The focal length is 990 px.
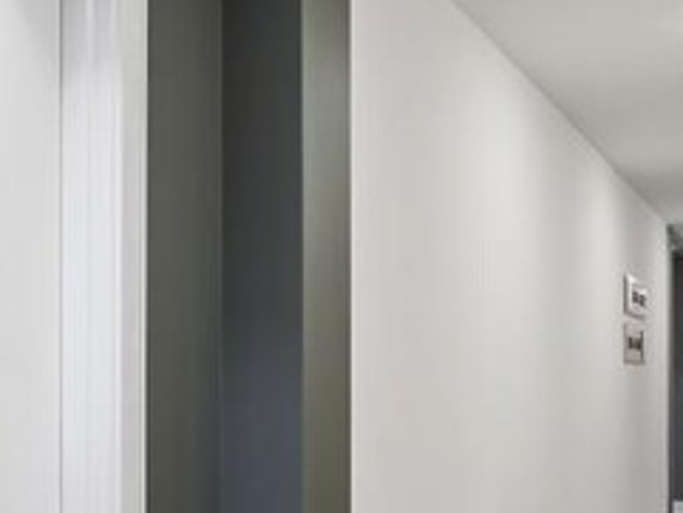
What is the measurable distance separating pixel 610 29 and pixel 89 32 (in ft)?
8.27

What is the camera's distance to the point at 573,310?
5.29 meters

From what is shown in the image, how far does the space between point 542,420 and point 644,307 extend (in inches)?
127

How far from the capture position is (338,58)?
101 inches

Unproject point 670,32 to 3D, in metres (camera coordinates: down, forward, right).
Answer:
(-0.78, 4.06, 1.15)

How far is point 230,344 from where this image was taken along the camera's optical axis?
2.32 m

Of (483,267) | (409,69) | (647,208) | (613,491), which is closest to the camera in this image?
(409,69)

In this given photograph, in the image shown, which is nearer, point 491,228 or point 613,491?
point 491,228

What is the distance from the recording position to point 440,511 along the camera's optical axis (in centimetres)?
322

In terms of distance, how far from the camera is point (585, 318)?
5547 mm

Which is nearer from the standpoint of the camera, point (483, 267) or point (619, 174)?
point (483, 267)

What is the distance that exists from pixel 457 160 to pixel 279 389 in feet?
5.05

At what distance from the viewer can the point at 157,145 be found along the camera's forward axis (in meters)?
2.11

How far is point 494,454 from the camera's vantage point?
12.5 ft

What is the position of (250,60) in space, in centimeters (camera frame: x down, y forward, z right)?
(-45, 239, -22)

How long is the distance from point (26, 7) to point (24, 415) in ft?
2.60

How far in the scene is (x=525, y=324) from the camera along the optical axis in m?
4.32

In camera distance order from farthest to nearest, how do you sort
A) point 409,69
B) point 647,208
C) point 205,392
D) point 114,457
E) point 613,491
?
point 647,208 > point 613,491 > point 409,69 > point 205,392 > point 114,457

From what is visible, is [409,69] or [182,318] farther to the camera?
[409,69]

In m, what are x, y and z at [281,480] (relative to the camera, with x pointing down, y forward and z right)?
(0.51, 2.24, -0.13)

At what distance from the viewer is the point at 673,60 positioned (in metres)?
4.41

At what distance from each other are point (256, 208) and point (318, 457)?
0.60 m

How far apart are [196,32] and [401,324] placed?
107 centimetres
